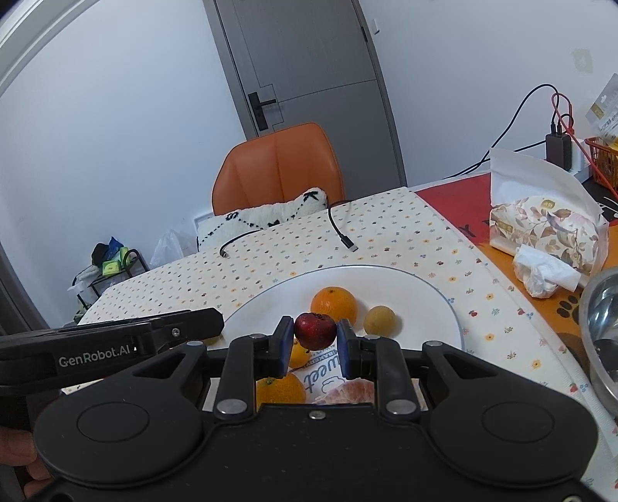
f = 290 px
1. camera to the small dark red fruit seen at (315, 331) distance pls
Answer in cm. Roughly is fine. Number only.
12
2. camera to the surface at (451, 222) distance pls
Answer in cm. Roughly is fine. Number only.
38
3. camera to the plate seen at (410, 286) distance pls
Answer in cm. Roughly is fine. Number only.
24
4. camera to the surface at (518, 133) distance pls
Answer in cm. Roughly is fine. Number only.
66
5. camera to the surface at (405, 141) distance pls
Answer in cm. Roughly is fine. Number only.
156
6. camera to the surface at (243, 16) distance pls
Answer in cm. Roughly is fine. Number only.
120
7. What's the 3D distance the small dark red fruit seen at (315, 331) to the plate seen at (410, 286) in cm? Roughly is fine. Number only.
14
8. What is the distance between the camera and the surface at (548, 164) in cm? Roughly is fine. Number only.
19
